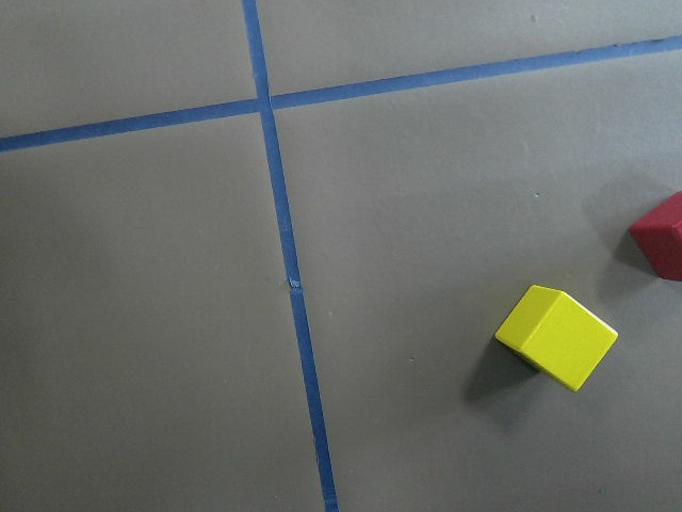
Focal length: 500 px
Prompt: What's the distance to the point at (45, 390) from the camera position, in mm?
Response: 363mm

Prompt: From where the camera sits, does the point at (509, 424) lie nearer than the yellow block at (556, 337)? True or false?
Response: false

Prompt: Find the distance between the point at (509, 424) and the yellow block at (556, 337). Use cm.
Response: 9cm

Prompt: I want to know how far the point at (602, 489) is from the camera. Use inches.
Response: 15in

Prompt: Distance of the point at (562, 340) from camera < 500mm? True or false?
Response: true

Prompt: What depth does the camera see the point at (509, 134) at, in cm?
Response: 37cm

